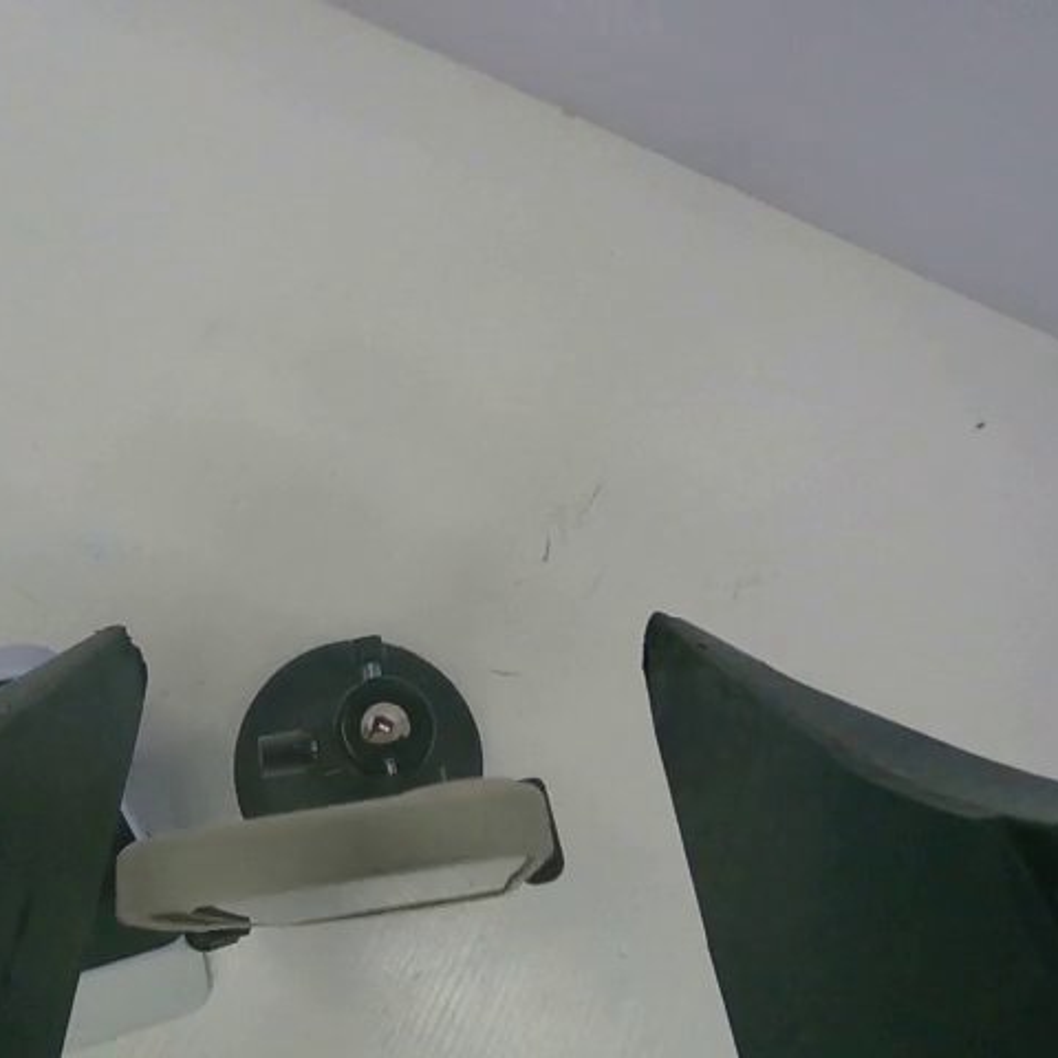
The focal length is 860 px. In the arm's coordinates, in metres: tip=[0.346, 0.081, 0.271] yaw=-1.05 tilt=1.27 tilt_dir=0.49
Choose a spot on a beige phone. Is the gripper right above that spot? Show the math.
Beige phone: pixel (333, 856)
Spot straight below the gripper: (347, 792)
Gap right in the picture ~ -0.009 m
Gap up in the picture ~ -0.036 m
Picture right, in the arm's axes = (cos(yaw), sin(yaw)) = (cos(-1.05), sin(-1.05)) = (0.498, -0.867)
Picture up, in the arm's axes = (-sin(yaw), cos(yaw)) = (0.867, 0.498)
Move = gap right * picture right + gap up * picture up = -0.009 * (0.498, -0.867) + (-0.036) * (0.867, 0.498) = (-0.036, -0.010) m
New position = tip + move = (0.346, 0.081) + (-0.036, -0.010) = (0.310, 0.071) m
Length of the move = sqrt((-0.036)**2 + (-0.010)**2) = 0.037 m
Lined up (within 0.02 m)? 0.037 >= 0.02, so no
